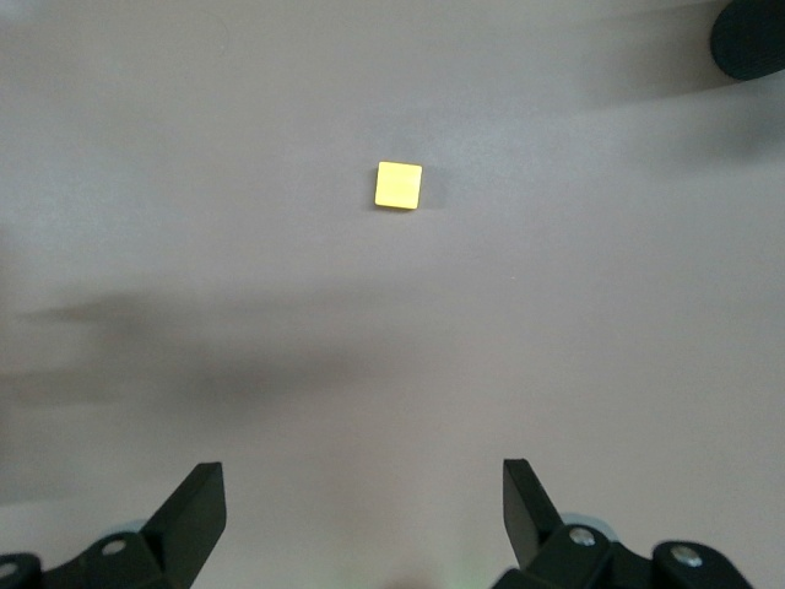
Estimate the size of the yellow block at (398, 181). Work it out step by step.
Physical size ≈ 4.9 cm
Opposite edges: (396, 206), (400, 163)
Apparent size = sqrt((400 - 396)^2 + (206 - 163)^2) = 43 px
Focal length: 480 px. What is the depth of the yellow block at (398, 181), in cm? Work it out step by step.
Distance = focal length * physical size / apparent size = 480 * 4.9 / 43 = 54.7 cm
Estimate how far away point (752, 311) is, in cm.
61.3
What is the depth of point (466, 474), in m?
0.655
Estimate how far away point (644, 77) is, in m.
0.566
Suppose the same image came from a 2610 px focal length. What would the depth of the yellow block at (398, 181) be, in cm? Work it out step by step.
Distance = focal length * physical size / apparent size = 2610 * 4.9 / 43 = 297.4 cm
